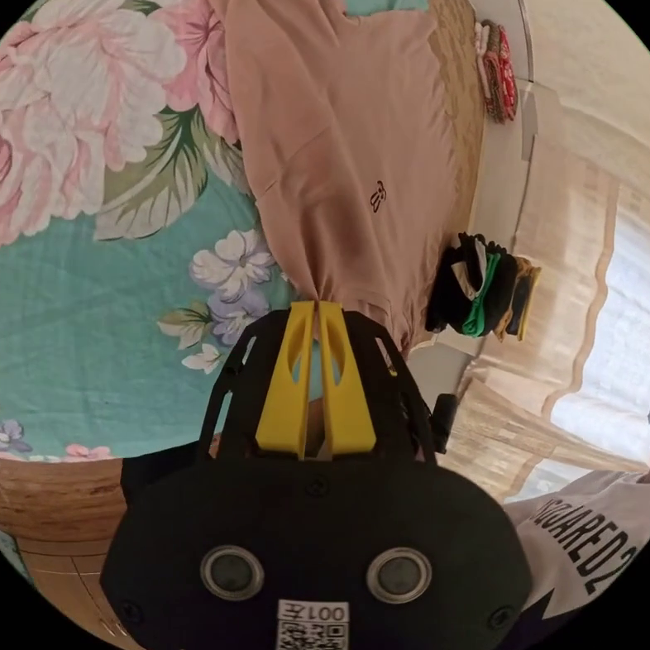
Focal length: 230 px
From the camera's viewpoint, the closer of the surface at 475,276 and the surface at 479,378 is the surface at 475,276.
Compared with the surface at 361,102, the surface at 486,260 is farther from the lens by 23.8 inches.
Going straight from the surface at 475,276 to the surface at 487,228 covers 29.7 inches.
